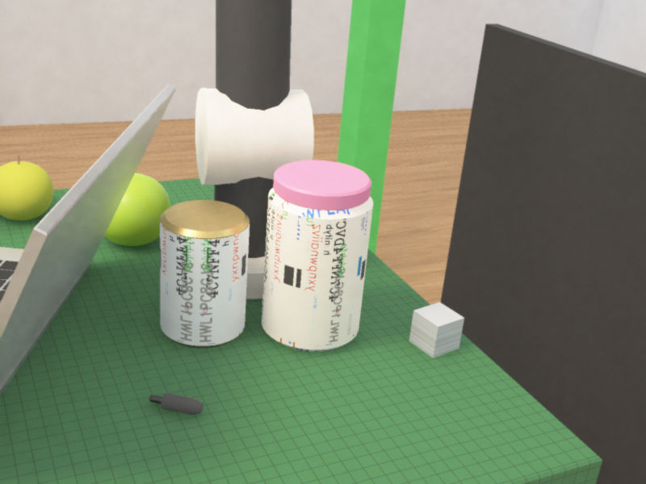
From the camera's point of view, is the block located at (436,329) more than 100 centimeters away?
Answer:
no
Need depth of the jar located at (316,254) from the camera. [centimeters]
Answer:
65.9 centimeters
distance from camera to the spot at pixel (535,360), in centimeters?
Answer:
114.5 centimeters
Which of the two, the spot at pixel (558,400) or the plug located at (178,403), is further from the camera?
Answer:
the spot at pixel (558,400)
